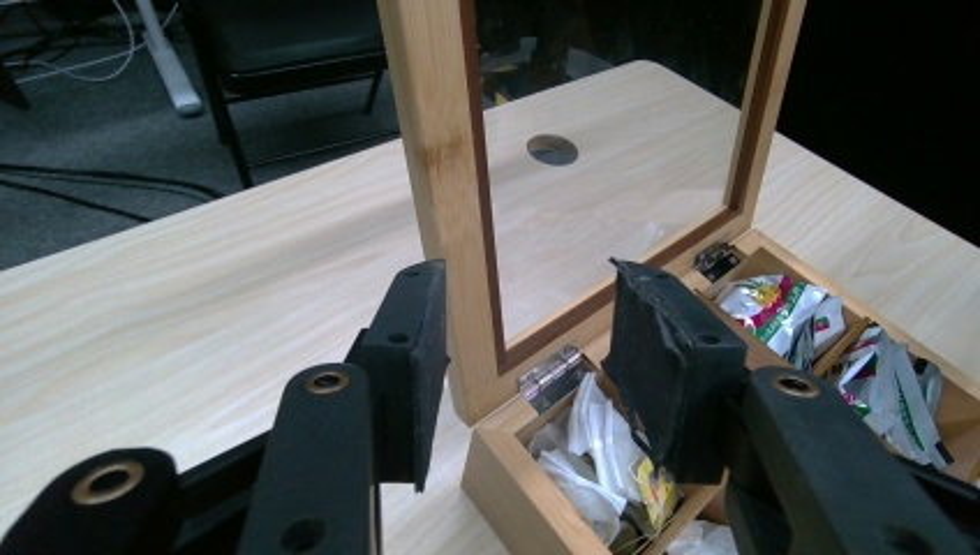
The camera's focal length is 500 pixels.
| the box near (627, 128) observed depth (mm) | 214 |
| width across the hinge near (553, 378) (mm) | 17 |
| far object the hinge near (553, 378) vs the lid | hinge |
